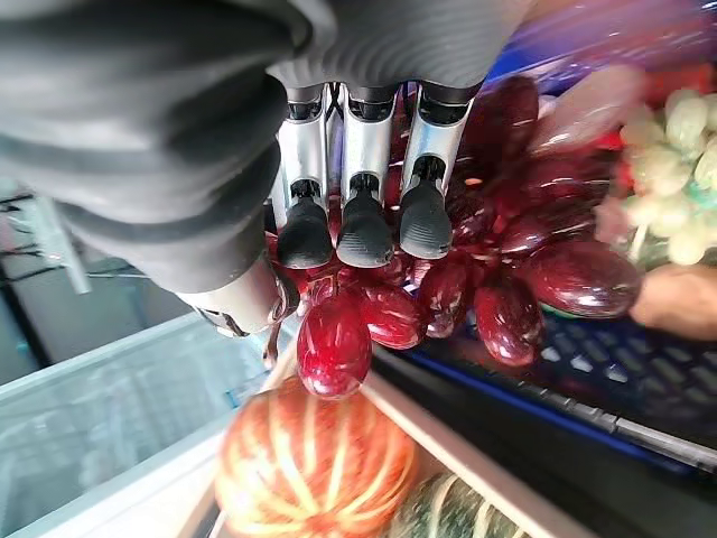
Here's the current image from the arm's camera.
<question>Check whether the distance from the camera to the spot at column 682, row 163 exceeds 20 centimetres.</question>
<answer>yes</answer>
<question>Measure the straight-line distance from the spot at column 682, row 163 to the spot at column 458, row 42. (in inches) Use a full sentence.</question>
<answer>In the real scene, the spot at column 682, row 163 and the spot at column 458, row 42 are separated by 11.2 inches, point to point.</answer>
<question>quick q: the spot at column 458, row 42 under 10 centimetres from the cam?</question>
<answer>yes</answer>
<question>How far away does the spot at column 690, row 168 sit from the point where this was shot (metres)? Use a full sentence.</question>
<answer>The distance between the lens and the spot at column 690, row 168 is 0.245 metres.</answer>
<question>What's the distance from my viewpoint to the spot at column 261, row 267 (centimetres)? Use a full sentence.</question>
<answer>From the viewpoint of this photo, the spot at column 261, row 267 is 8.4 centimetres away.</answer>
